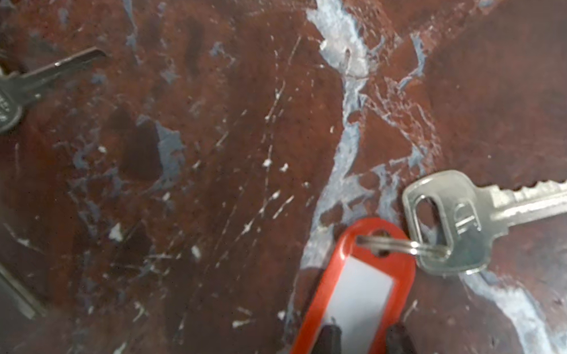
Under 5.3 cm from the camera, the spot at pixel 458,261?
nope
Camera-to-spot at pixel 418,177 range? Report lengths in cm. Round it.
10 cm
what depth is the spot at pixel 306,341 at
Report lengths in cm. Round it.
11 cm
